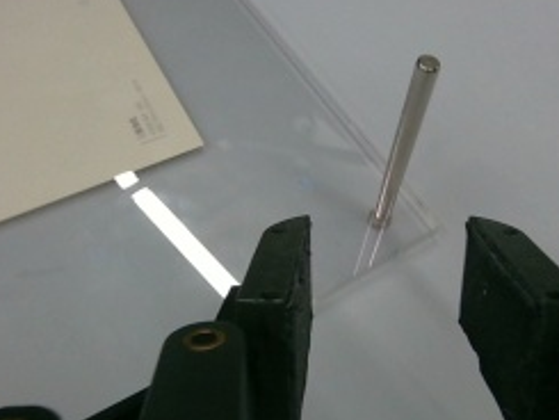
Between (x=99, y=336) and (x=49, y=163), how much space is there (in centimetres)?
6.7

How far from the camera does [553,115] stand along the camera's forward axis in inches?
7.74

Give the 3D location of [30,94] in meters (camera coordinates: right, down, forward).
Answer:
(-0.090, -0.042, 0.197)

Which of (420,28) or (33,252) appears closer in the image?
(33,252)

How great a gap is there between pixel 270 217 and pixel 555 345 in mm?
111

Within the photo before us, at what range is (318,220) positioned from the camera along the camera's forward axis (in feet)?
0.552

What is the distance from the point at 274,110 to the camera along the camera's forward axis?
0.638ft

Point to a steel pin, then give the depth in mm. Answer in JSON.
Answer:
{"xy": [404, 140], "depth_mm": 131}

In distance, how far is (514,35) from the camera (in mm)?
223

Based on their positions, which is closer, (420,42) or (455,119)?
(455,119)

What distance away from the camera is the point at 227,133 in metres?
0.188

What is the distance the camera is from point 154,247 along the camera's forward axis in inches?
6.43

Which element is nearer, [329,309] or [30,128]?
[329,309]

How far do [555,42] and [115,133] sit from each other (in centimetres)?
19.9

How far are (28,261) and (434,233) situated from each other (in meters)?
0.130

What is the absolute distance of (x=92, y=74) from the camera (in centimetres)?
20.3

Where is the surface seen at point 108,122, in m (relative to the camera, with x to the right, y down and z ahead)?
(-0.061, -0.032, 0.190)

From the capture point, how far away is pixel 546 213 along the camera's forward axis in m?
0.170
